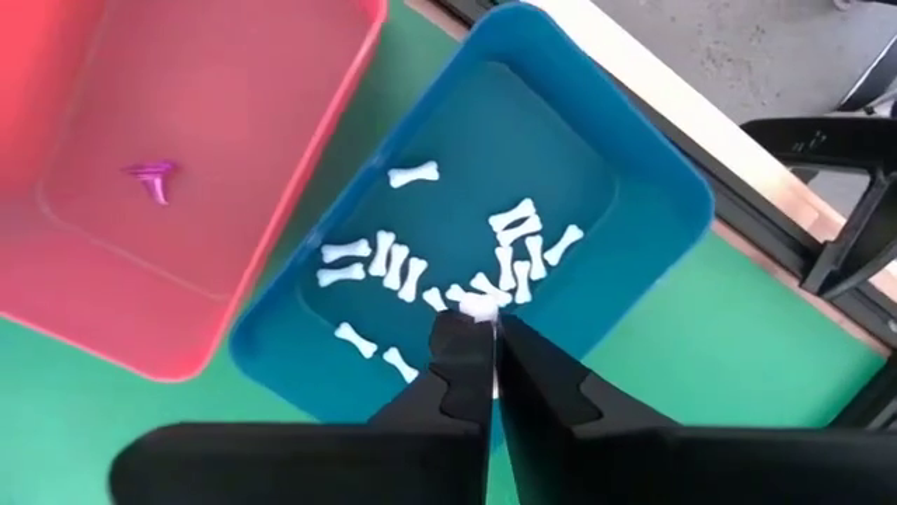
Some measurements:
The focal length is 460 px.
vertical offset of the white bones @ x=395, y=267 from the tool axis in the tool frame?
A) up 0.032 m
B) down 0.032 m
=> B)
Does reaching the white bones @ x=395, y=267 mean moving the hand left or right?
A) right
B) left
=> B)
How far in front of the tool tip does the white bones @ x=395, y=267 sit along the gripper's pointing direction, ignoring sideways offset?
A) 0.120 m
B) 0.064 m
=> A)
